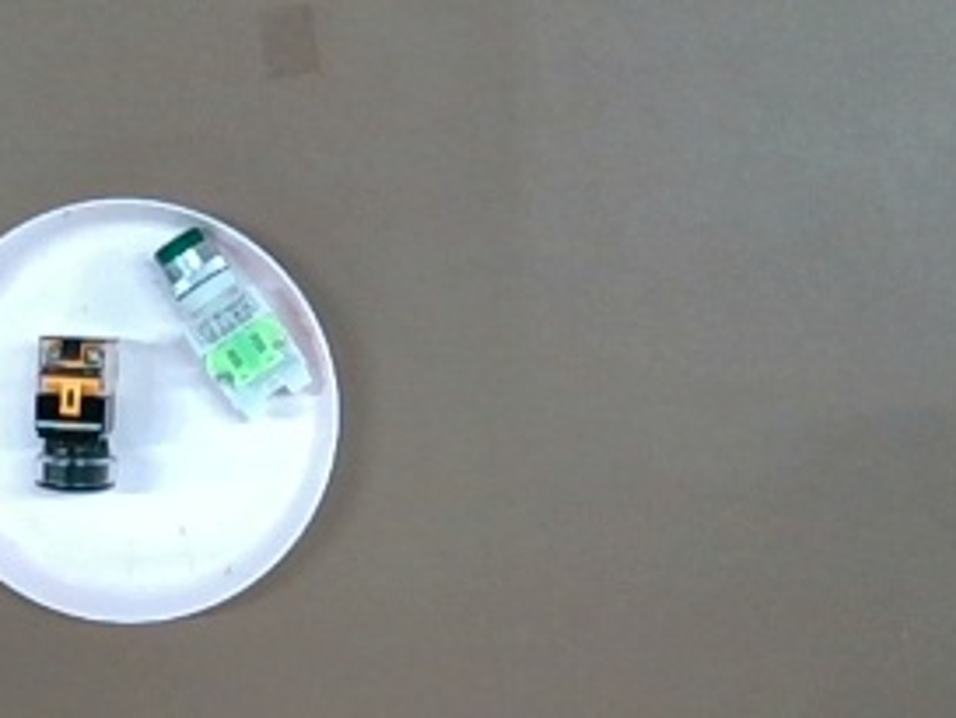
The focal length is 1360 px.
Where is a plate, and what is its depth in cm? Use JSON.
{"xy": [215, 492], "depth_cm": 61.0}
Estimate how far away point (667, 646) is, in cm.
61.9
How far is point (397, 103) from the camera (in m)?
0.595
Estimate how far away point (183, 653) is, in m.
0.619
